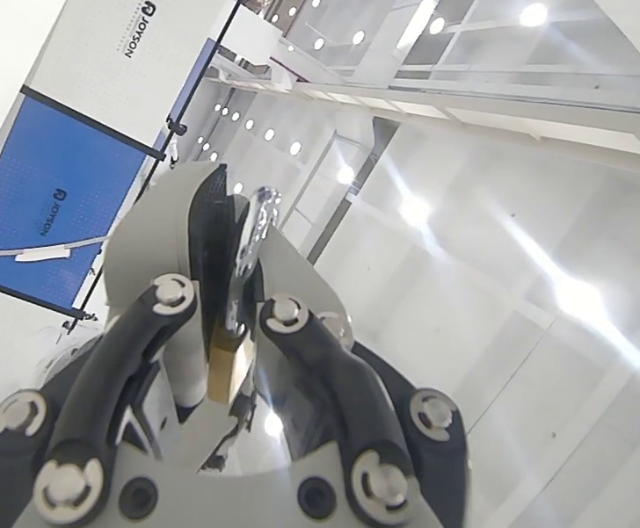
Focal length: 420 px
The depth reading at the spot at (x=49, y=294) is 10.3 feet.
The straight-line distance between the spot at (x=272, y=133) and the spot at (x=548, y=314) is 23.3 feet.
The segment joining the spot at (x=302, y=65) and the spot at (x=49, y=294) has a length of 26.1 feet.
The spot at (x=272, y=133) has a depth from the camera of 33.5 feet.
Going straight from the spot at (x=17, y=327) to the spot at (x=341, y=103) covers 24.8 feet.
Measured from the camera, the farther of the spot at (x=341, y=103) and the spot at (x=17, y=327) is the spot at (x=341, y=103).
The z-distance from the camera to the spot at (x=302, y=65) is 30.2 feet.
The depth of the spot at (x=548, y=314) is 18.5 feet.
